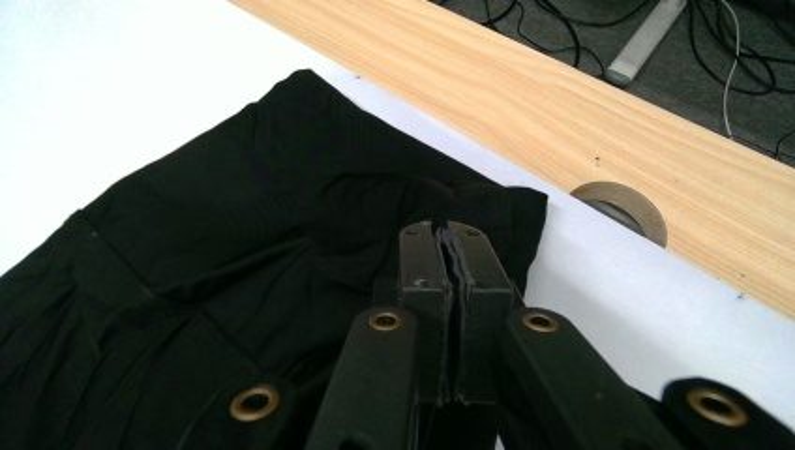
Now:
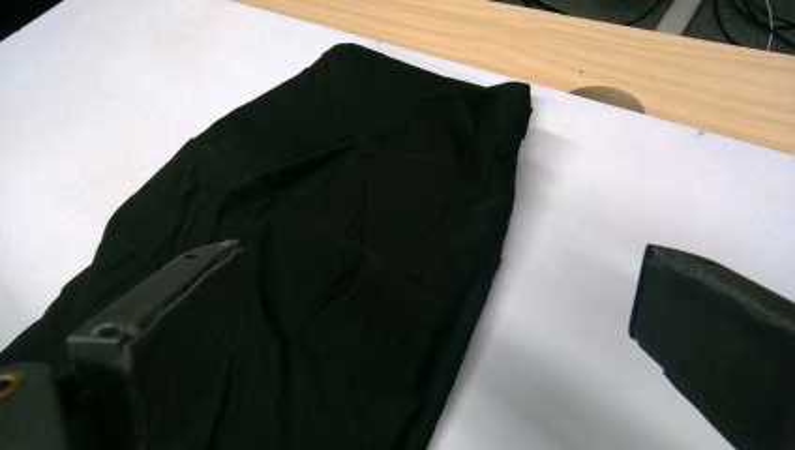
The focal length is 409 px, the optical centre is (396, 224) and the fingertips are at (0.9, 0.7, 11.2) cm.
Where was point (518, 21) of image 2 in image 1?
[528, 69]
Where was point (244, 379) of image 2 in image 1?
out of view
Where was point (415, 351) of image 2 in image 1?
out of view
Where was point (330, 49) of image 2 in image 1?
[286, 79]
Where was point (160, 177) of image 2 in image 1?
[17, 271]
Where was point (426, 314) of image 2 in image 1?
out of view
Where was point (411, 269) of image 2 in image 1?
out of view
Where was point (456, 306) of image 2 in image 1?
out of view
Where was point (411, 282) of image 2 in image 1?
out of view
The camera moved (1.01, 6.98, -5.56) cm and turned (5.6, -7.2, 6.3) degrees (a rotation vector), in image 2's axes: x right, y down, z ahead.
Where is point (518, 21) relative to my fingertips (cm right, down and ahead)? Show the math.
In image 1: (528, 69)
Lens distortion: small
Corrected for the turn = (528, 69) rotated by (-5.6, 7.2, -6.3) degrees = (565, 91)
Parallax in y = 91 - 21 = 70 px
Pixels from centre = 91 - 224 = -133 px
Depth = (focal length · move down - pixels from centre · move ahead) / parallax = (409 · 6.98 - (-133) · (-5.56)) / 70 = (2854.82 - 739.48) / 70 = 2115.34 / 70 = 30.2 cm
Right of the camera ≈ 9.0 cm
Down from the camera ≈ -15.2 cm
Offset = (right, down, depth) - fingertips = (9.0, -15.2, 30.2) - (0.9, 0.7, 11.2) = (8.1, -15.9, 19.0) cm
Is that point where the fingertips would close? no
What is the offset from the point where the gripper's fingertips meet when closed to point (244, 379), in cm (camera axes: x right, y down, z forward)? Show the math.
In image 1: out of view, so can't triangulate
Depth by eye ≈ 16.4 cm
Right of the camera = (x - centre x) · depth / focal length = (244 - 396) · 16.4 / 409 = -6.1 cm
Down from the camera = (y - centre y) · depth / focal length = (379 - 224) · 16.4 / 409 = 6.2 cm
Offset = (right, down, depth) - fingertips = (-6.1, 6.2, 16.4) - (0.9, 0.7, 11.2) = (-7.0, 5.5, 5.2) cm
Is that point where the fingertips would close? no
